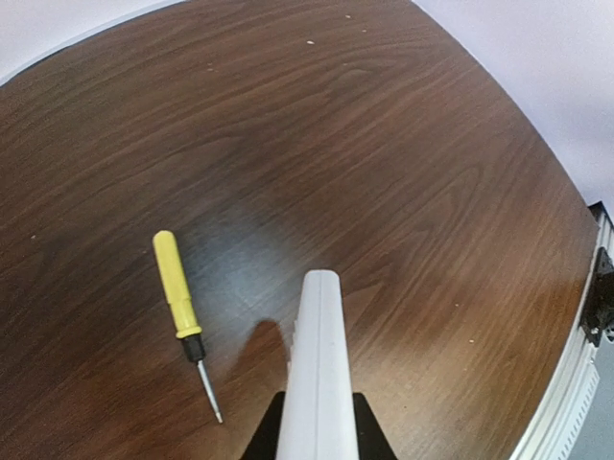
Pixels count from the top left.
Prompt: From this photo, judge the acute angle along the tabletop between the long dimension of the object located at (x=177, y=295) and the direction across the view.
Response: 70°.

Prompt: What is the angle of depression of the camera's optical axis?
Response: 64°.

